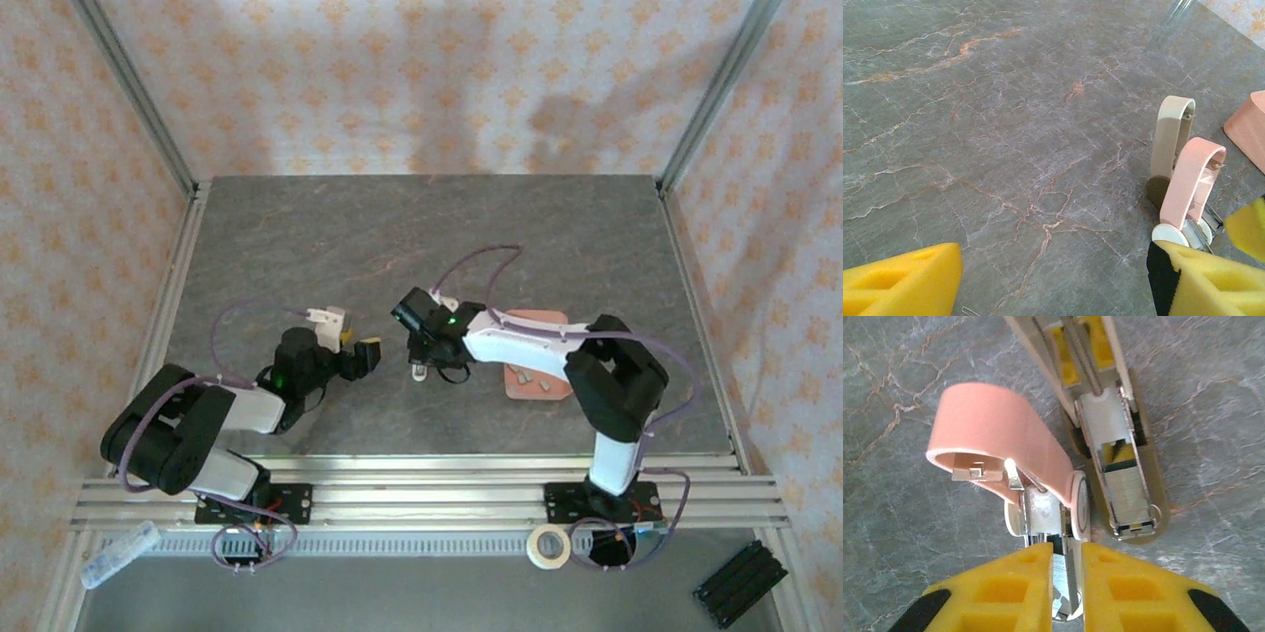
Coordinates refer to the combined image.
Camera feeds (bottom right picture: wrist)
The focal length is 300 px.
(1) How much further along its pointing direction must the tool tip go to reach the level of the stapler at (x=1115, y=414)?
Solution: 1.1 in
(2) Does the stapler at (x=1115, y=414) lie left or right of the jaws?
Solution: right
